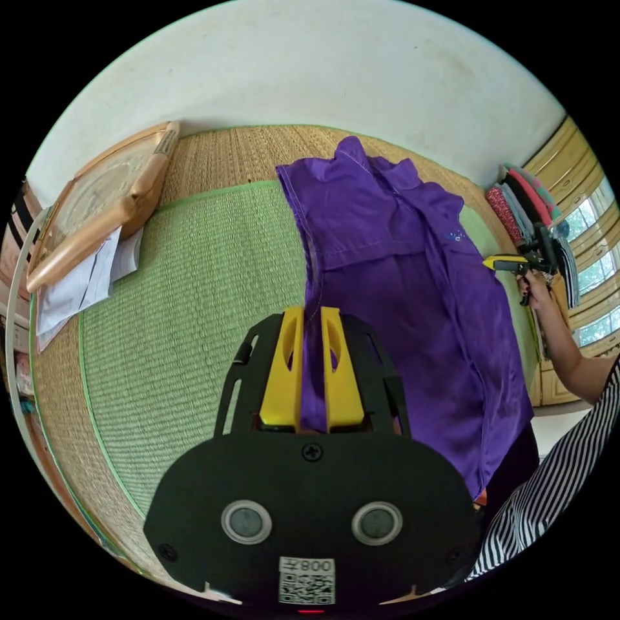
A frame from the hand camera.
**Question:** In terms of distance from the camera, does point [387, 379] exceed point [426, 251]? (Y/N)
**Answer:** N

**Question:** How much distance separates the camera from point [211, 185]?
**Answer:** about 22.6 centimetres

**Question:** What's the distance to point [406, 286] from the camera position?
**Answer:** about 24.3 centimetres

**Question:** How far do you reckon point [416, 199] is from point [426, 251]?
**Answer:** about 12.8 centimetres

